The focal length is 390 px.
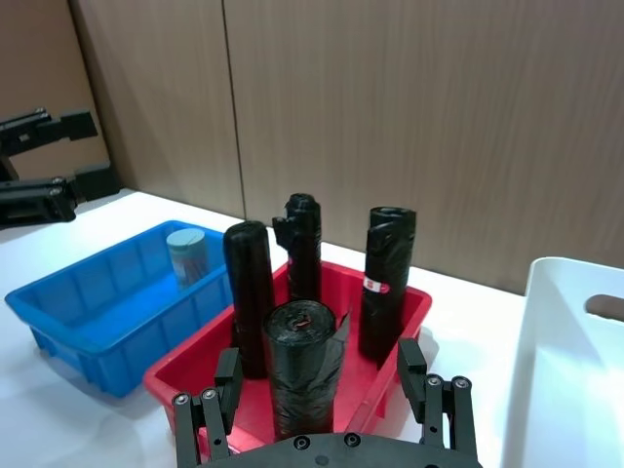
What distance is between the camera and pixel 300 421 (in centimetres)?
24.4

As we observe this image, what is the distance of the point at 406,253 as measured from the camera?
36.9cm

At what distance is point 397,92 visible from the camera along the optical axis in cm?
50.2

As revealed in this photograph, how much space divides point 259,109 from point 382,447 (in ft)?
1.952

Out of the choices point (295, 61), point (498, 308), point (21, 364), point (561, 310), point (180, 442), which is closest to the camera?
point (180, 442)

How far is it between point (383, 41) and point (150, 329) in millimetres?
437

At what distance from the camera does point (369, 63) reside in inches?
19.94

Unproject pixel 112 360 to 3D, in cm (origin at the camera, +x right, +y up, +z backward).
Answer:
(-18.5, -11.8, -35.7)

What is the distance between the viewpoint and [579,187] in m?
0.436

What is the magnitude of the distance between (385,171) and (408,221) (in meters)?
0.213

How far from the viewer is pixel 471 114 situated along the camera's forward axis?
0.466 metres

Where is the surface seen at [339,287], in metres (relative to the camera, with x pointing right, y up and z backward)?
(0.036, -0.063, -0.462)

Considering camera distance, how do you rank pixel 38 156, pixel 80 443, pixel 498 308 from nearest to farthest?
pixel 80 443, pixel 498 308, pixel 38 156

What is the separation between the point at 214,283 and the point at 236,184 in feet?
1.021

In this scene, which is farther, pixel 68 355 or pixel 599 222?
pixel 599 222

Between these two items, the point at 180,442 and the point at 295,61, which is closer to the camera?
the point at 180,442

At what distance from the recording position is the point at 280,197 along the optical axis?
683 millimetres

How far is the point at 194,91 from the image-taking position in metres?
0.684

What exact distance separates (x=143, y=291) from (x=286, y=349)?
394mm

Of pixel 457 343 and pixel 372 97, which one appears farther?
pixel 372 97

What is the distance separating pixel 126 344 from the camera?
0.363 m

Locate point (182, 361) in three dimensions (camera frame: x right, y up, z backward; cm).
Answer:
(-11.3, -11.3, -34.0)

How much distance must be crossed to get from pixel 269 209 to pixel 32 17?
55.7 cm
